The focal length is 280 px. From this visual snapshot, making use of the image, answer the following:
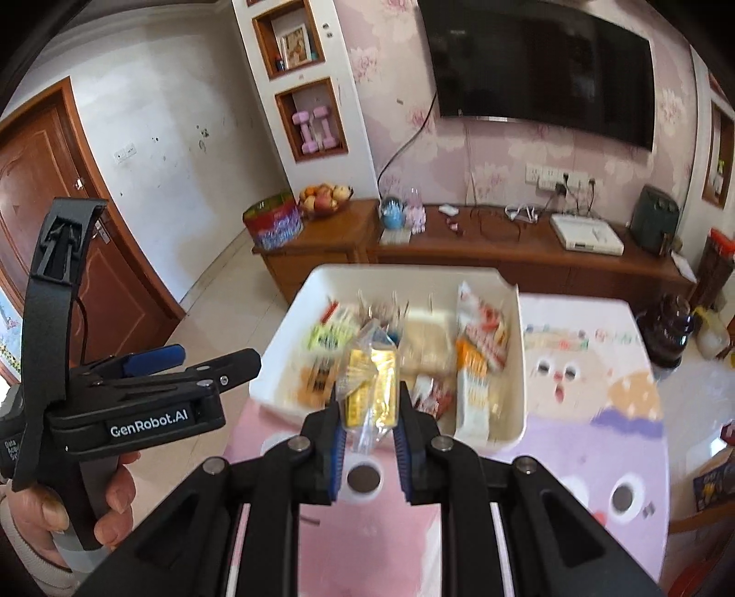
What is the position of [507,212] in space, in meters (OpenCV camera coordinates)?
(0.667, -0.498, 1.165)

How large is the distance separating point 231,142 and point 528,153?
7.678 ft

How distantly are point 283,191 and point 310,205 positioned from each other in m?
2.010

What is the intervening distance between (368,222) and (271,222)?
1.320 feet

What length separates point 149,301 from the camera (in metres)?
1.606

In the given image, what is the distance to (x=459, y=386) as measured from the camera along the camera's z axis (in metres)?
0.288

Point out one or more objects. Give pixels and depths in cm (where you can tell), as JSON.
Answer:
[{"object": "clear wrapper", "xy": [372, 386]}, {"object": "wooden TV cabinet", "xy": [506, 257], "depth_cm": 99.6}, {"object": "pink cartoon cloth", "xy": [368, 542], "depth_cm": 24.2}, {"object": "white plastic bin", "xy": [515, 395], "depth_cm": 27.1}]

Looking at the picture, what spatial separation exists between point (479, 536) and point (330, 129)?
1430 millimetres

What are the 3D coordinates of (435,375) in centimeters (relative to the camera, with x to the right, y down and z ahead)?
(8.1, 7.2, 32.9)

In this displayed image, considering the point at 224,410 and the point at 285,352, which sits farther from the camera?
the point at 224,410

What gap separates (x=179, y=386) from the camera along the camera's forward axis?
95mm

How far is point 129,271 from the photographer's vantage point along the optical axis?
140.6 centimetres

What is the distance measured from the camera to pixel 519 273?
1.042 m

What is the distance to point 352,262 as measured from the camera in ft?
3.574

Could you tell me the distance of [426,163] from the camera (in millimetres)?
1183

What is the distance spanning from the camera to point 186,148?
5.044ft

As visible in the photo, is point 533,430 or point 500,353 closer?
point 533,430

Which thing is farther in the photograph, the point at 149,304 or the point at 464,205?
the point at 149,304
